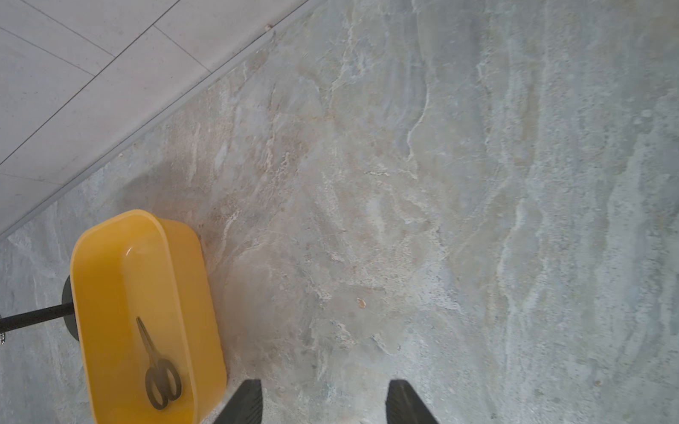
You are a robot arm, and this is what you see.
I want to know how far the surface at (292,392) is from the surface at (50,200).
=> 515 mm
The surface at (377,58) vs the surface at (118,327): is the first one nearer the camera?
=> Yes
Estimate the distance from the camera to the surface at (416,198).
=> 295 mm
